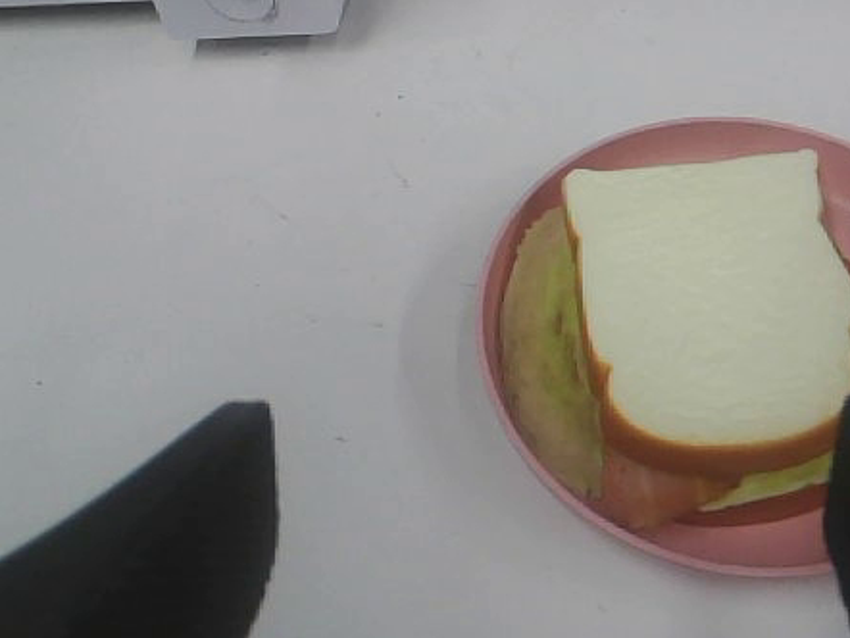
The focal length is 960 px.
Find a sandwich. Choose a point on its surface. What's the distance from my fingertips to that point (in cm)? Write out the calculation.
Where the fingertips would meet: at (554, 467), depth ≈ 12.0 cm
Sandwich: at (691, 331), depth ≈ 35.1 cm
Forward = object depth − fingertip depth = 35.1 − 12.0 = 23.1 cm
Right of the fingertips ≈ 5.1 cm
Down from the fingertips ≈ 1.0 cm
Straight-line distance = √(forward² + right² + down²) = √(23.1² + 5.1² + 1.0²) = 23.7 cm
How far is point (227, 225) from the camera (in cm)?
46.3
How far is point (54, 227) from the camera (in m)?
0.467
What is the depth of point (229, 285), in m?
0.441
